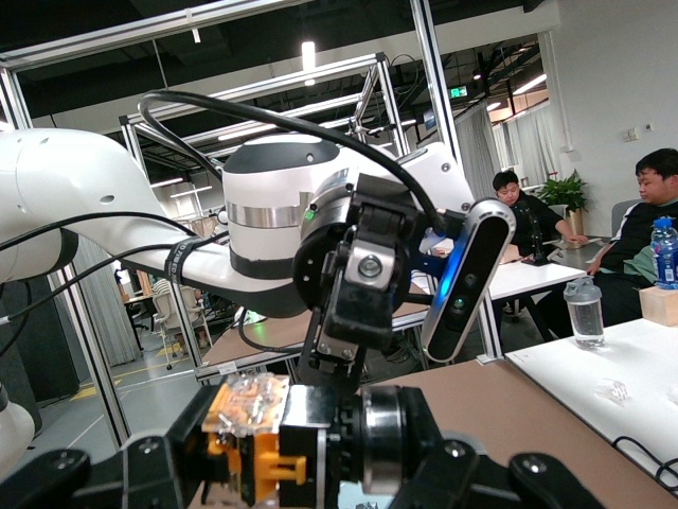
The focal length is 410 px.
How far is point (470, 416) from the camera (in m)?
0.990
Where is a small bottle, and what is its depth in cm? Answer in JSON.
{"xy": [583, 296], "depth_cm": 115.5}
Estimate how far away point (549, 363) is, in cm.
115.1
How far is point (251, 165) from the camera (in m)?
0.313
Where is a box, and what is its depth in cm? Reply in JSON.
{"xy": [658, 302], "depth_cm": 121.4}
